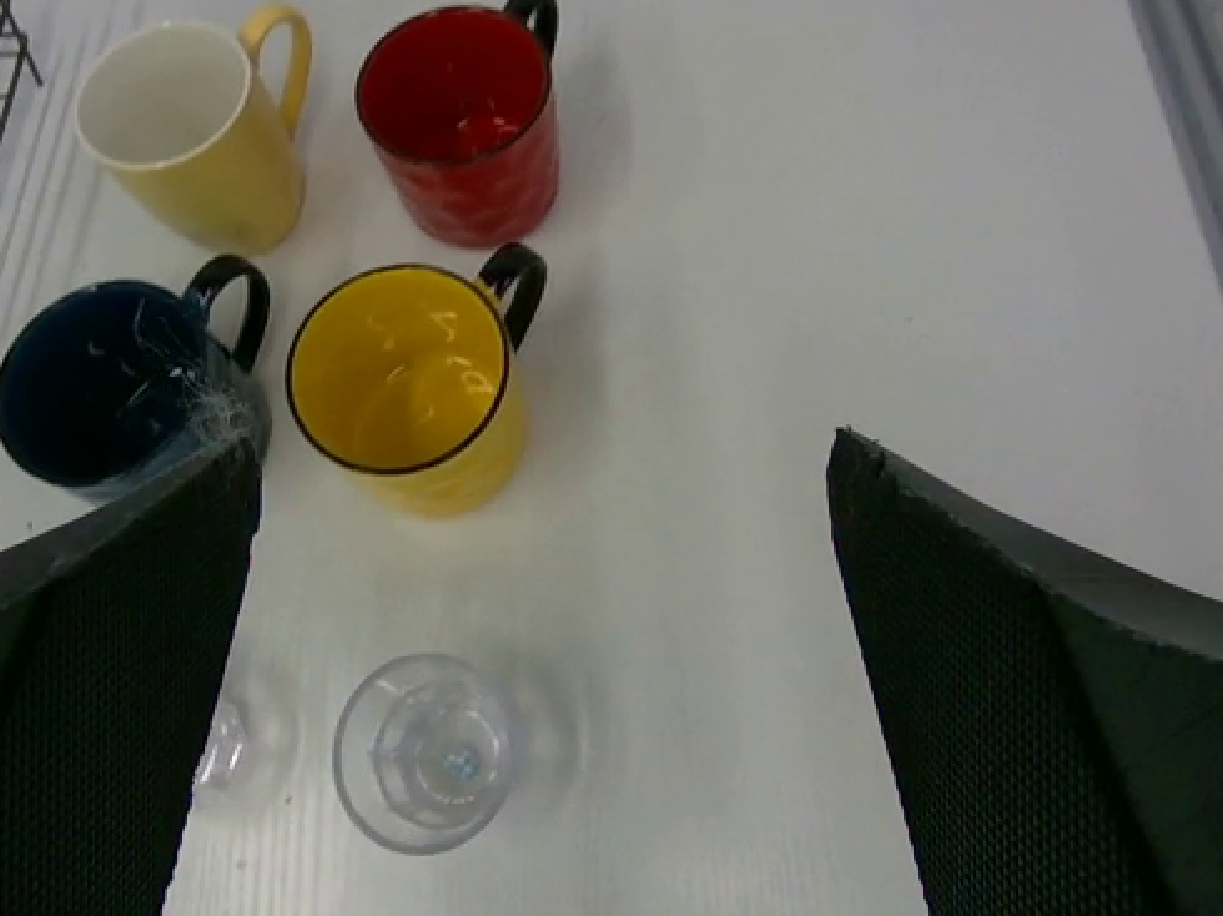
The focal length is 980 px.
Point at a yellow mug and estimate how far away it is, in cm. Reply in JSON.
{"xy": [408, 393], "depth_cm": 45.2}
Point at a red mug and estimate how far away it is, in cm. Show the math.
Location: (458, 81)
Edges: (458, 6), (458, 243)
Span in pixels = 243 - 6 = 237 px
Actual span ≈ 11.1 cm
Distance = focal length × actual span / span in pixels = 980 × 11.1 / 237 = 45.9 cm
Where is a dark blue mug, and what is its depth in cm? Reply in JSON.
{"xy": [118, 380], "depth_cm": 43.8}
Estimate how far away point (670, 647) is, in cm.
40.4
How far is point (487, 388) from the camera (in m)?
0.446
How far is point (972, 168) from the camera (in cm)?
48.8
